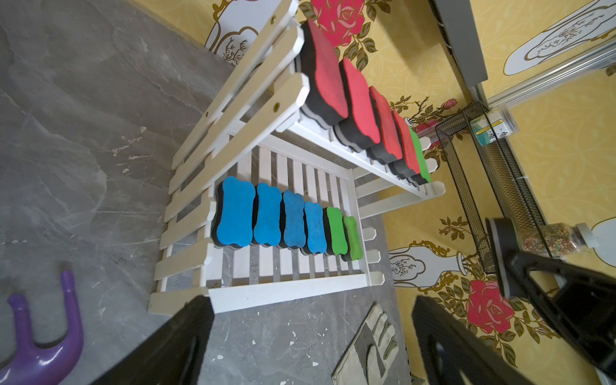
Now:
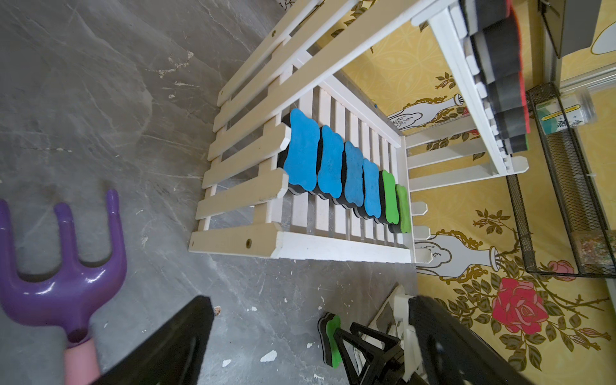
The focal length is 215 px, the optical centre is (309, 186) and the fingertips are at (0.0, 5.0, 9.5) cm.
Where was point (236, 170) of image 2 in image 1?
[185, 232]
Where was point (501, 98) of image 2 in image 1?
[379, 157]
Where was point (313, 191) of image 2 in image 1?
[251, 244]
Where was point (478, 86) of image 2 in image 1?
[356, 153]
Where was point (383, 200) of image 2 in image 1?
[329, 235]
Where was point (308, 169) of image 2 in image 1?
[243, 227]
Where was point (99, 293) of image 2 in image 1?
[54, 372]
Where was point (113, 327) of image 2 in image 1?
out of view
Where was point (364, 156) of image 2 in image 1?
[309, 197]
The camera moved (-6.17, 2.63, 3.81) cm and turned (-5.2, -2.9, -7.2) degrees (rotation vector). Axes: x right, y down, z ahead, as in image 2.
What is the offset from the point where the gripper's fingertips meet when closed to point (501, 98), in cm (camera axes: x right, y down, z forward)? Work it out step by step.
Match in image 1: (379, 157)
Lens distortion: small
Corrected for the turn = (379, 157) rotated by (5.2, 2.9, 7.2) degrees = (397, 146)
Shift in x = 397 - 501 = -104 px
Pixels from centre = 397 - 309 = 88 px
Depth = (focal length * move right - pixels from centre * move ahead) / shift = (215 * (-6.17) - 88 * 3.81) / (-104) = (-1326.55 - 335.28) / (-104) = -1661.83 / (-104) = 16.0 cm
Right of the camera: about 14.4 cm
Down from the camera: about -6.1 cm
From the fingertips = (right, down, depth) - fingertips = (14.4, -6.1, 16.0) - (0.0, 5.0, 9.5) = (14.4, -11.1, 6.5) cm
Would the fingertips close on that exact spot? no
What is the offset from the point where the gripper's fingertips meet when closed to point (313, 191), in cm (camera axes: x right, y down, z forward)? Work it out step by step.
Match in image 1: (251, 244)
Lens distortion: small
Corrected for the turn = (251, 244) rotated by (5.2, 2.9, 7.2) degrees = (258, 216)
Shift in x = 258 - 313 = -55 px
Pixels from centre = 258 - 309 = -51 px
Depth = (focal length * move right - pixels from centre * move ahead) / shift = (215 * (-6.17) - (-51) * 3.81) / (-55) = (-1326.55 - (-194.31)) / (-55) = -1132.24 / (-55) = 20.6 cm
Right of the camera = (x - centre x) * depth / focal length = (313 - 309) * 20.6 / 215 = 0.4 cm
Down from the camera = (y - centre y) * depth / focal length = (191 - 186) * 20.6 / 215 = 0.5 cm
From the fingertips = (right, down, depth) - fingertips = (0.4, 0.5, 20.6) - (0.0, 5.0, 9.5) = (0.4, -4.5, 11.1) cm
Would the fingertips close on that exact spot? no
